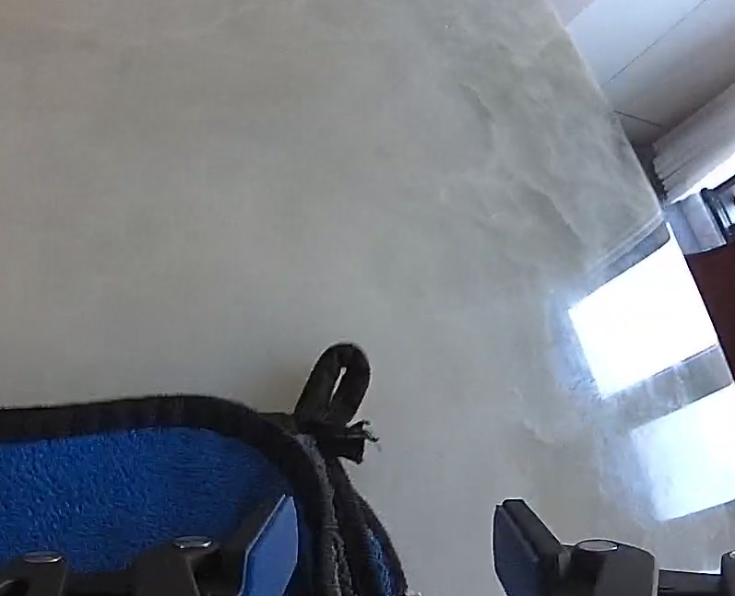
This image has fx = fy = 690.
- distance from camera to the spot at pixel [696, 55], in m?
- Roughly 1.616 m from the viewpoint.
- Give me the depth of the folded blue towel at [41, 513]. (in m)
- It's 0.149 m away.
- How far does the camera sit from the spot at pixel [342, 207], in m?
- Roughly 0.260 m from the viewpoint.
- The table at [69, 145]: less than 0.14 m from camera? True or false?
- False.
